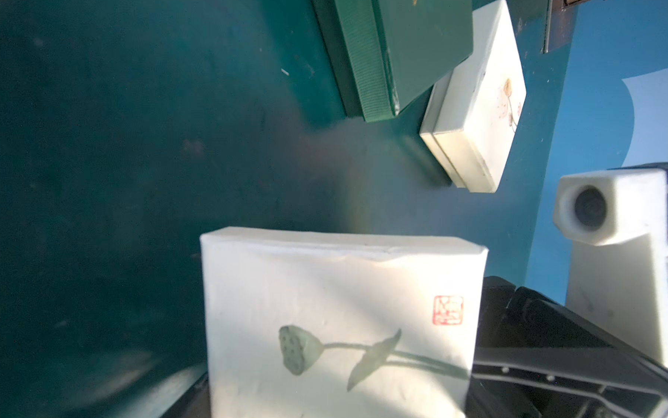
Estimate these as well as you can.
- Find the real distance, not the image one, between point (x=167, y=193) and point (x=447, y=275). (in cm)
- Around 9.4 cm.
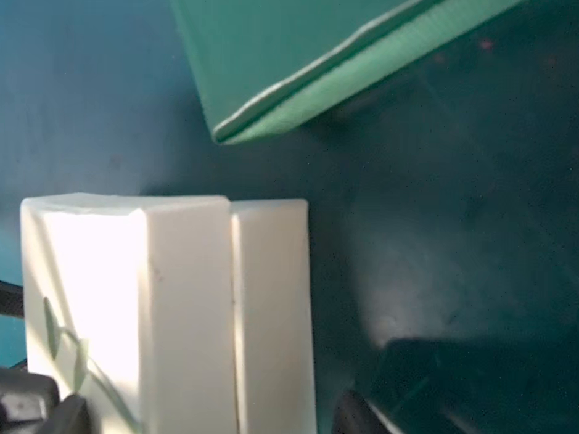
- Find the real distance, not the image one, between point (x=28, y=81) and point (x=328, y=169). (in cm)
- Around 16.0 cm.
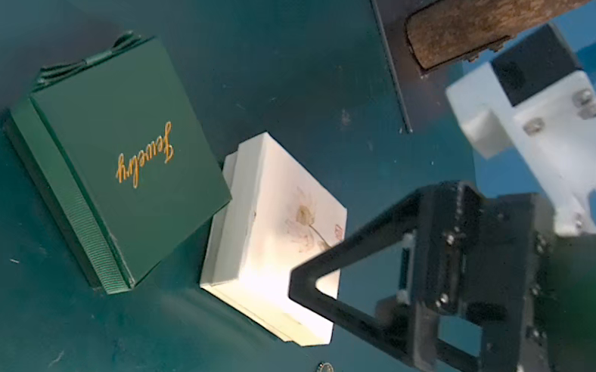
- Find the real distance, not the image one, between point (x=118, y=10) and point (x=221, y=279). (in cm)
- Around 14.4 cm.
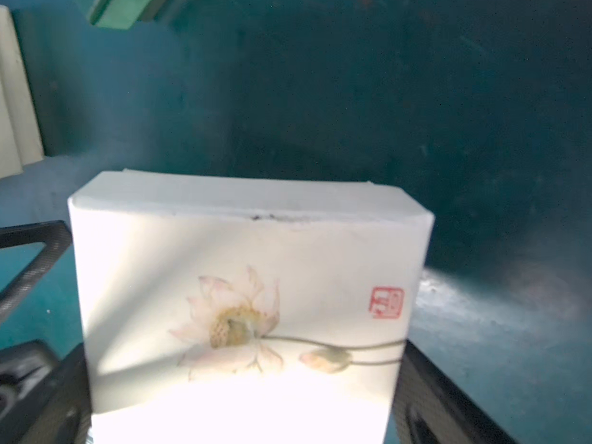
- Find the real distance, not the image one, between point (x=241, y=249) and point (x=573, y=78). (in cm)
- Around 9.7 cm.
